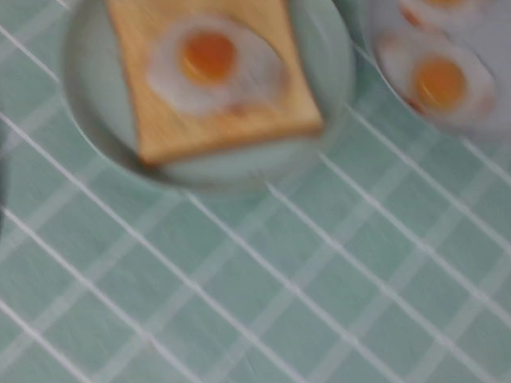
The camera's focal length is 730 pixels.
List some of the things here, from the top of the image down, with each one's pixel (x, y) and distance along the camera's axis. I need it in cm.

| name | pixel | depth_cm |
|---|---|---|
| fried egg | [202, 65] | 46.0 |
| fried egg | [447, 83] | 50.9 |

